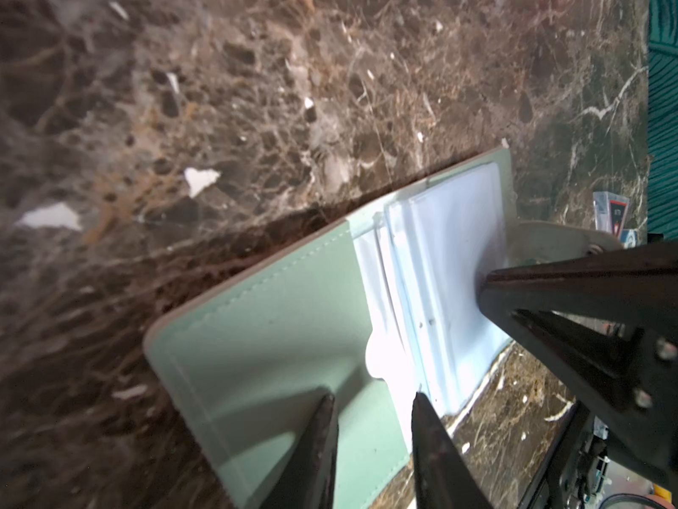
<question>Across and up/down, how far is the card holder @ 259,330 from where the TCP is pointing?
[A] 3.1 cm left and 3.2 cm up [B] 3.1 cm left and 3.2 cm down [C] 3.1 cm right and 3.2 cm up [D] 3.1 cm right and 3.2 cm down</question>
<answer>[A]</answer>
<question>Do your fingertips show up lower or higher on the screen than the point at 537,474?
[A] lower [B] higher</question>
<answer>[B]</answer>
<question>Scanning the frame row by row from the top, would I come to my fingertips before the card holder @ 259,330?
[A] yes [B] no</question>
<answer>[B]</answer>
